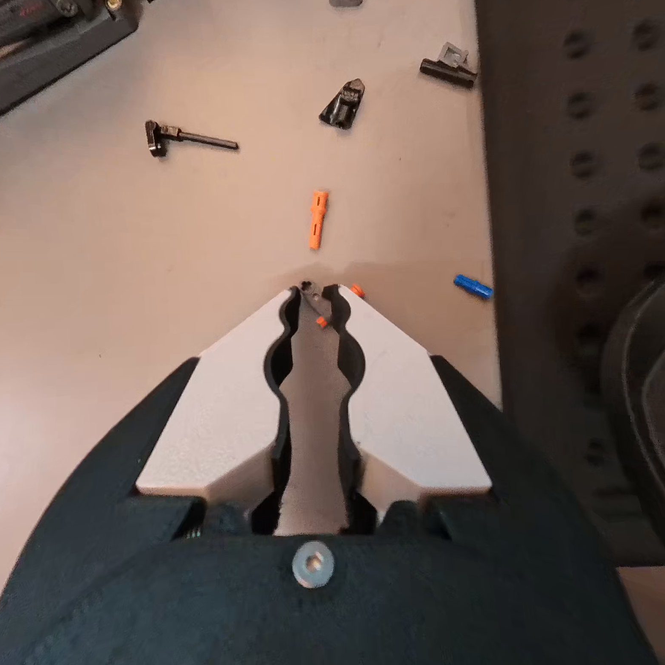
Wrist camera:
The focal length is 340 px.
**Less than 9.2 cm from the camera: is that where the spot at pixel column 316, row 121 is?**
No.

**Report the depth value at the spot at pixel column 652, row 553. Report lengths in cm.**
Maybe 13.9 cm.

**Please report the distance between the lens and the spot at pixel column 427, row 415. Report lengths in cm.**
Close to 7.9 cm.

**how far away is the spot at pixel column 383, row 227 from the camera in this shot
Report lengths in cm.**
Depth: 15.5 cm.

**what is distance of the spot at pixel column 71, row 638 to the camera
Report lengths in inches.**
About 1.6 in.

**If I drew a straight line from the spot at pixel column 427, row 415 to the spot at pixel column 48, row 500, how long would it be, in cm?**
19.9 cm or so.

